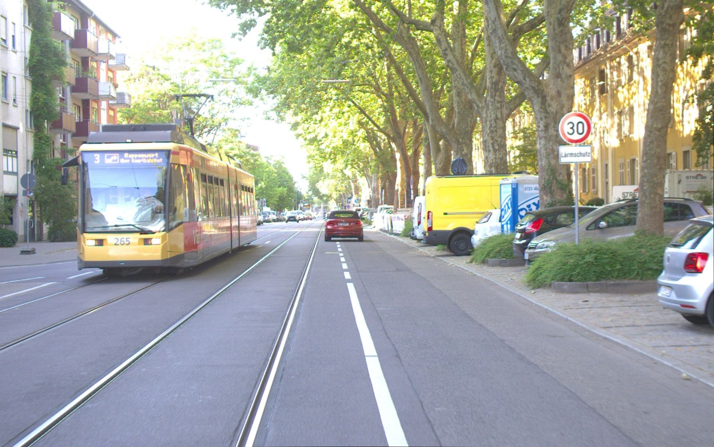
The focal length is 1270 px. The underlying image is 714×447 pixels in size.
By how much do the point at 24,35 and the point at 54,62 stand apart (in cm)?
413

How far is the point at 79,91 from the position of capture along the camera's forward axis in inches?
3121

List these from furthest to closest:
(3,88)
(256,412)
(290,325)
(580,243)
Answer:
(3,88)
(580,243)
(290,325)
(256,412)

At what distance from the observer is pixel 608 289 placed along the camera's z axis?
71.5ft

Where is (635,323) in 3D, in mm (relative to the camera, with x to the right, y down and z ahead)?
(3785, 1396, 17170)

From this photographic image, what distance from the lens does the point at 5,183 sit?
59692 mm

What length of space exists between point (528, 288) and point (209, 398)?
14661 mm

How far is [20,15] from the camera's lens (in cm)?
6287

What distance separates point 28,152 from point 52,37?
7301 mm

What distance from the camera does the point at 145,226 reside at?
1078 inches

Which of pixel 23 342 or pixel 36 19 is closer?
pixel 23 342

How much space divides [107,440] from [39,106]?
200 ft

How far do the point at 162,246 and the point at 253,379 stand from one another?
53.3 feet

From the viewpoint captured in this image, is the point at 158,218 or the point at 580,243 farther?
the point at 158,218

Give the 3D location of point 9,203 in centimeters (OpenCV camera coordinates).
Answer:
(-1475, -64, 5444)

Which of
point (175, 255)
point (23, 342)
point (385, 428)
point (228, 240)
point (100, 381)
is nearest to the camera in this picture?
point (385, 428)

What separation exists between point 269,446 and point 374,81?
70.9m

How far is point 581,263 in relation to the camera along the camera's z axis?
22.3 m

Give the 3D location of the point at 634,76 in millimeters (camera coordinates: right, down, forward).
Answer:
(15941, -8032, 72459)

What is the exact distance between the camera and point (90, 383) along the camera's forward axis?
1116cm

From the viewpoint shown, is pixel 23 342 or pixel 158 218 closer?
pixel 23 342

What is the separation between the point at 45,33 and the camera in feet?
223

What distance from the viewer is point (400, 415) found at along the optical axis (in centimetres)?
920
